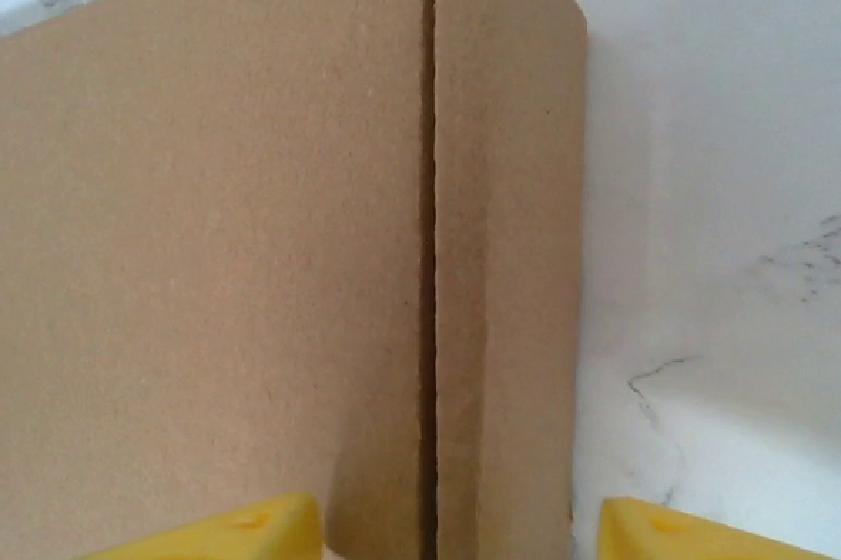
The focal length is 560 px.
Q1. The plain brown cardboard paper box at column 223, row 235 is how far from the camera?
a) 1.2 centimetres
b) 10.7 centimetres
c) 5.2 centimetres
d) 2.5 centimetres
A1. b

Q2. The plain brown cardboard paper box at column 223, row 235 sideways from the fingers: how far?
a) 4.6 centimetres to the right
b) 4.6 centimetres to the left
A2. b

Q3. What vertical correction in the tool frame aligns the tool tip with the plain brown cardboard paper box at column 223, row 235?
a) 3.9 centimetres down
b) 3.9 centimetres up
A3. b

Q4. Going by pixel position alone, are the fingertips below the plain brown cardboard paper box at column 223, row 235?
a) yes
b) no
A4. a

